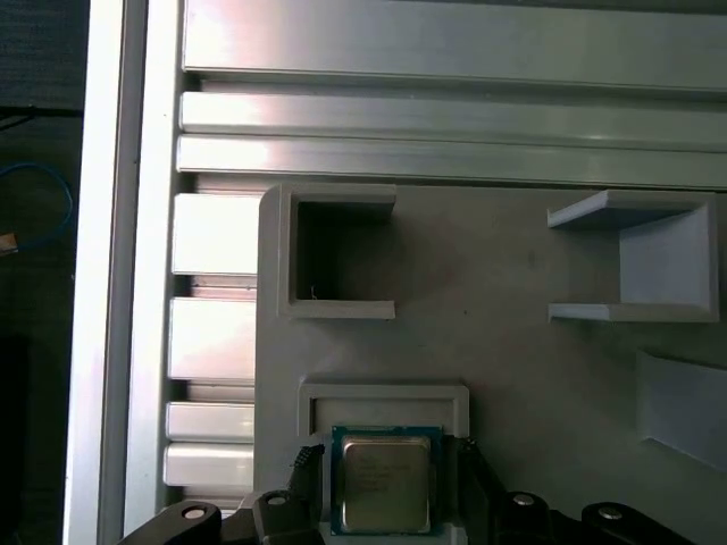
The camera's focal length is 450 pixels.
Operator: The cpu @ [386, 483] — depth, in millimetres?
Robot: 149 millimetres.
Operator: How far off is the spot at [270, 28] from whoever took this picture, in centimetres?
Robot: 17.4 centimetres.
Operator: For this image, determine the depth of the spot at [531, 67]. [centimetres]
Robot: 17.6 centimetres.
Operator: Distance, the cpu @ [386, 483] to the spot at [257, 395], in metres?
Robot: 0.055 metres.
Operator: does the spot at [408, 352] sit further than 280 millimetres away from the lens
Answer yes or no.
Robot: No.
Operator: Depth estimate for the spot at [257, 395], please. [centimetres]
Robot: 16.2 centimetres.
